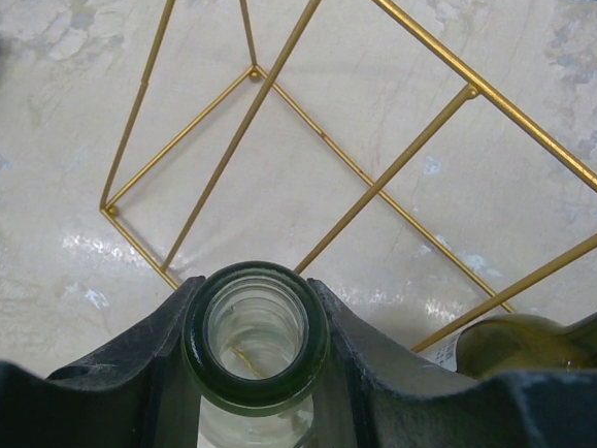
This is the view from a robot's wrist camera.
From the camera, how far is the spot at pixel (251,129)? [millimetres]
about 417 millimetres

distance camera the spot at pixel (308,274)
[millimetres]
about 396 millimetres

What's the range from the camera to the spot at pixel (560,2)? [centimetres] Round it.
about 43 centimetres

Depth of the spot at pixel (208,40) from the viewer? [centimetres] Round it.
about 43 centimetres

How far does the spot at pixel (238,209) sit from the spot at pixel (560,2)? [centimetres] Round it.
about 35 centimetres

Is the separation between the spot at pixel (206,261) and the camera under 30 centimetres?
no

